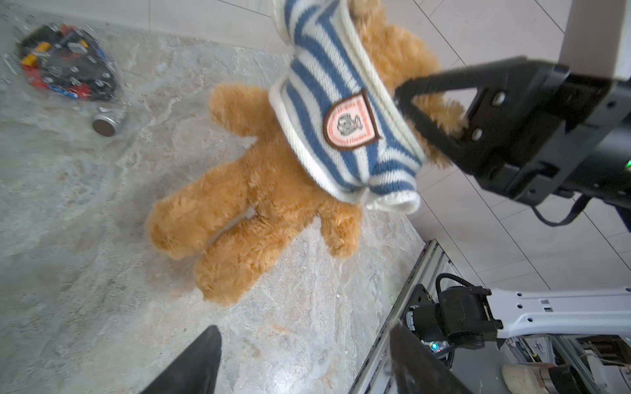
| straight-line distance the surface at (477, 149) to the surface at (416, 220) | 631 millimeters |
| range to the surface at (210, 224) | 204 millimeters |
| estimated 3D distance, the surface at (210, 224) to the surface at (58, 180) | 215 millimeters |
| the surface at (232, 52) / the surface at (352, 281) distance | 590 millimeters |
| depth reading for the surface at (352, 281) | 438 millimeters |
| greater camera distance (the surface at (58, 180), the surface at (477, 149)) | The surface at (58, 180) |
